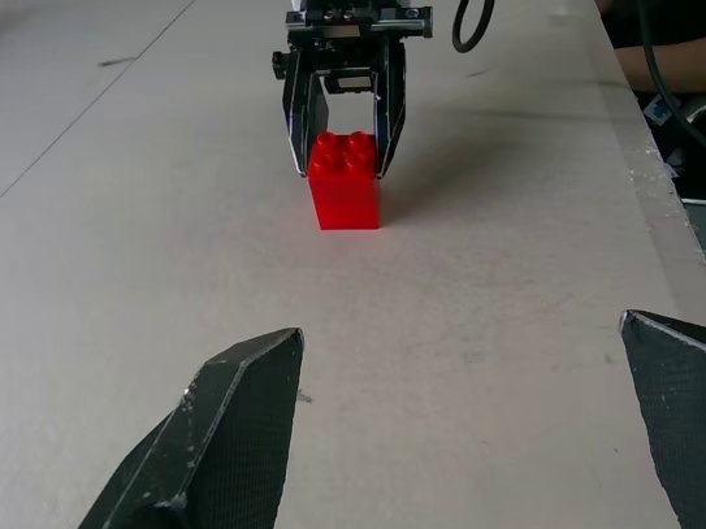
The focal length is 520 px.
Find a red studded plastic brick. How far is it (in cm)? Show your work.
Position in the image: (342, 163)
Opposite edges: (340, 136), (345, 229)
Apparent size = √((345 - 340)² + (229 - 136)²) = 93 px
Real size ≈ 4.6 cm
Depth = focal length × real size / apparent size = 520 × 4.6 / 93 = 25.7 cm
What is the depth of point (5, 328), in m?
0.22
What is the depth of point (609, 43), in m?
0.39
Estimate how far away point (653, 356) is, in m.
0.09
